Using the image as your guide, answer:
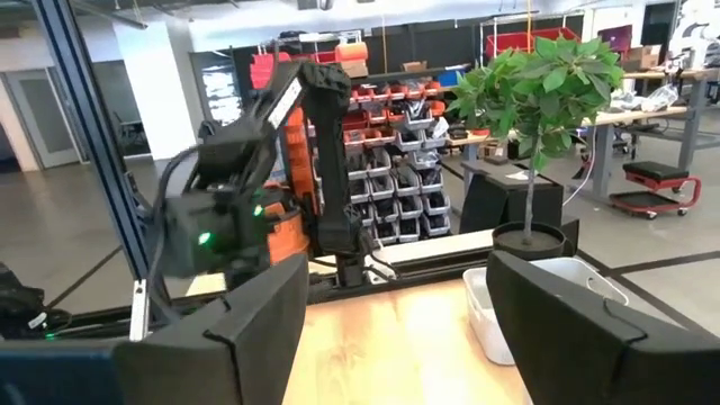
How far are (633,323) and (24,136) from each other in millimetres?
6584

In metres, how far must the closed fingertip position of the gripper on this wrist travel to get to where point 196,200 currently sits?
0.302

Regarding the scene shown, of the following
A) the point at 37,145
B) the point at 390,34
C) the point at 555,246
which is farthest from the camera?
the point at 37,145

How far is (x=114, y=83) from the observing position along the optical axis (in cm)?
475.6

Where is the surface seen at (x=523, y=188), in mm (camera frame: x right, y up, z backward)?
(761, 76, -1701)

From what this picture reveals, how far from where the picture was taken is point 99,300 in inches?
93.83

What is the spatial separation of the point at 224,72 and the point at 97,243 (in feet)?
8.749

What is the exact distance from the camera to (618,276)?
6.669 feet

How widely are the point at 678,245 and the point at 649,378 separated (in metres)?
2.941

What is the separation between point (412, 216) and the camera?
2430 mm

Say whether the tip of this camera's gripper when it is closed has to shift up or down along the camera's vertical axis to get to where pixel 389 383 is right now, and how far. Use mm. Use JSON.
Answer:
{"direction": "down", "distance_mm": 226}

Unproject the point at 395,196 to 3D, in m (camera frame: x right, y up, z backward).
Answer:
(0.222, 0.054, -2.383)

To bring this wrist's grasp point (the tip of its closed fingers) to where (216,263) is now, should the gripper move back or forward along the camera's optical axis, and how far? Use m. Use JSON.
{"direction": "forward", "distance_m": 0.253}

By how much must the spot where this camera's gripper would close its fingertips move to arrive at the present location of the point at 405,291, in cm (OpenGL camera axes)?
(7.4, -14.8, -58.6)

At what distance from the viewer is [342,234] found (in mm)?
644

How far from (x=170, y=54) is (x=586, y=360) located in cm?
567.8

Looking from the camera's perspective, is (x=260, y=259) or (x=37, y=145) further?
(x=37, y=145)

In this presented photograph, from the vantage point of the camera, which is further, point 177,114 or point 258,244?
point 177,114

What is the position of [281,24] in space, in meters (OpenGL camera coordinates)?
(-1.029, 2.332, -4.679)

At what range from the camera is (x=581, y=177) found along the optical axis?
3.480 m

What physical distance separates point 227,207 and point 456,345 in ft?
1.283

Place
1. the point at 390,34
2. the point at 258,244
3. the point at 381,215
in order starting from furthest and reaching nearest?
the point at 390,34 > the point at 381,215 > the point at 258,244

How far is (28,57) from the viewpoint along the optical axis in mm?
4522

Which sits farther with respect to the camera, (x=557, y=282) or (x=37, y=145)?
(x=37, y=145)

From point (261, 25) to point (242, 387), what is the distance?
17.475ft

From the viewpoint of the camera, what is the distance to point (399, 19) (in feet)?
15.096

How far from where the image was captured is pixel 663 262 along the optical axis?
210.2 centimetres
